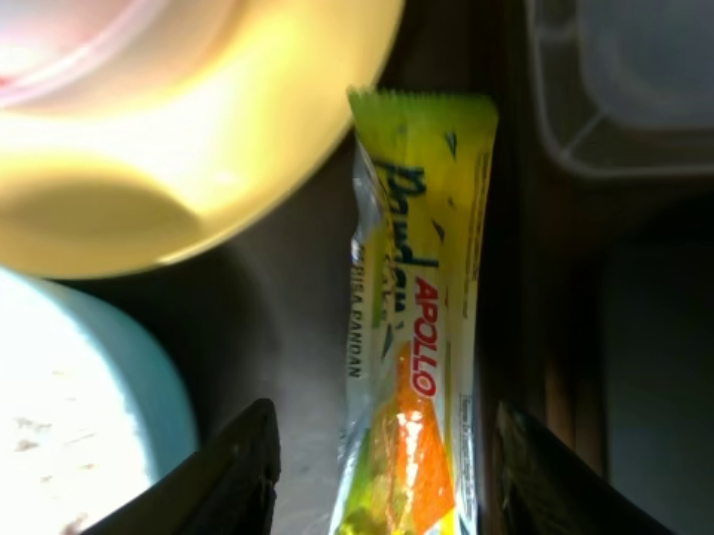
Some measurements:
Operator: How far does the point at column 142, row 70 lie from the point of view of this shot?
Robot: approximately 13.0 centimeters
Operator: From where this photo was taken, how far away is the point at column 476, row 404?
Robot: approximately 13.4 centimeters
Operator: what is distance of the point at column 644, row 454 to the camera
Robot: approximately 13.1 centimeters
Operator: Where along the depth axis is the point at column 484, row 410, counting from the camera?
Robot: approximately 13.4 centimeters
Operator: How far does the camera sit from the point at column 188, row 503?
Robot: approximately 6.3 centimeters
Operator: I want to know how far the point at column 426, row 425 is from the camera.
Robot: approximately 11.4 centimeters
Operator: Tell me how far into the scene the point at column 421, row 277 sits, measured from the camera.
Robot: approximately 11.4 centimeters
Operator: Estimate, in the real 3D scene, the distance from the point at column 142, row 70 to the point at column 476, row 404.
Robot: approximately 12.9 centimeters
